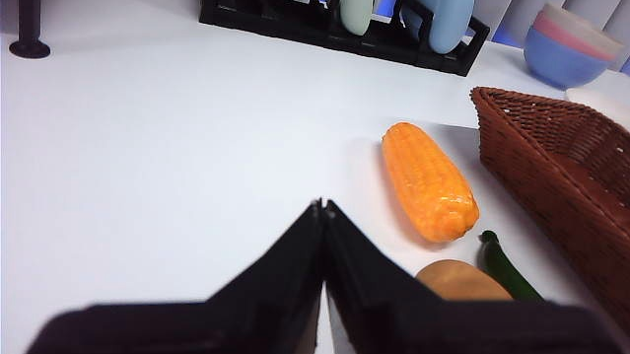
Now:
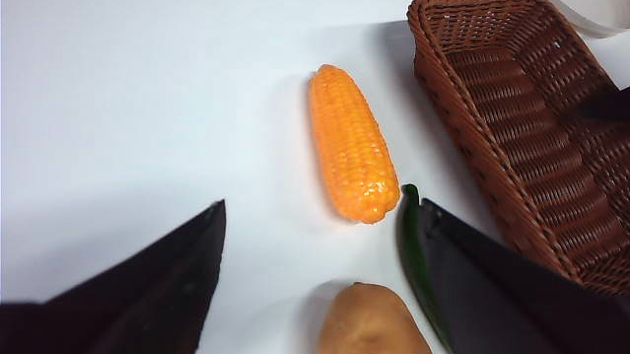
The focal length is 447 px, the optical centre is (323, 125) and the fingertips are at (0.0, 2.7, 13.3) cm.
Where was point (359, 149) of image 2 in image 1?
[434, 164]
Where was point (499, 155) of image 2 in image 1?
[581, 189]
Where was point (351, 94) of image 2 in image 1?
[423, 133]
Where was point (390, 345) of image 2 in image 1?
[488, 286]
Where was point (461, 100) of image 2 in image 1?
[533, 148]
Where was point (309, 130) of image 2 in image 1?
[381, 174]
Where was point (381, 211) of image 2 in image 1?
[461, 218]
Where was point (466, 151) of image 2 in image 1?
[545, 214]
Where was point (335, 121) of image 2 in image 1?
[409, 149]
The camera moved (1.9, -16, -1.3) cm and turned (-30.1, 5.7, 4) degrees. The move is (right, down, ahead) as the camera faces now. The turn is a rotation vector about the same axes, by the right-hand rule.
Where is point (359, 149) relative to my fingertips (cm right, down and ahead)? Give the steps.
In image 1: (434, 164)
Lens distortion: small
Corrected for the turn = (434, 164) rotated by (30.1, -5.7, -4) degrees = (390, -90)
Shift in y = -90 − 149 = -239 px
Pixels from centre = -90 − 125 = -215 px
Depth = (focal length × move down − pixels from centre × move ahead) / shift = (447 × (-16) − (-215) × (-1.3)) / (-239) = (-7152 − 279.5) / (-239) = -7431.5 / (-239) = 31.1 cm
Right of the camera = (x − centre x) × depth / focal length = (359 − 323) × 31.1 / 447 = 2.5 cm
Down from the camera = (y − centre y) × depth / focal length = (149 − 125) × 31.1 / 447 = 1.7 cm
Offset = (right, down, depth) − fingertips = (2.5, 1.7, 31.1) − (0.0, 2.7, 13.3) = (2.5, -1.0, 17.8) cm
Between the fingers? no
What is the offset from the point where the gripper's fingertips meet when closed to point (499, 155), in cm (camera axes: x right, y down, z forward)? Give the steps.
In image 1: (581, 189)
Lens distortion: small
Corrected for the turn = (581, 189) rotated by (30.1, -5.7, -4) degrees = (536, -70)
Shift in y = -70 − 155 = -225 px
Pixels from centre = -70 − 125 = -195 px
Depth = (focal length × move down − pixels from centre × move ahead) / shift = (447 × (-16) − (-195) × (-1.3)) / (-225) = (-7152 − 253.5) / (-225) = -7405.5 / (-225) = 32.9 cm
Right of the camera = (x − centre x) × depth / focal length = (499 − 323) × 32.9 / 447 = 13.0 cm
Down from the camera = (y − centre y) × depth / focal length = (155 − 125) × 32.9 / 447 = 2.2 cm
Offset = (right, down, depth) − fingertips = (13.0, 2.2, 32.9) − (0.0, 2.7, 13.3) = (13.0, -0.5, 19.6) cm
Between the fingers? no
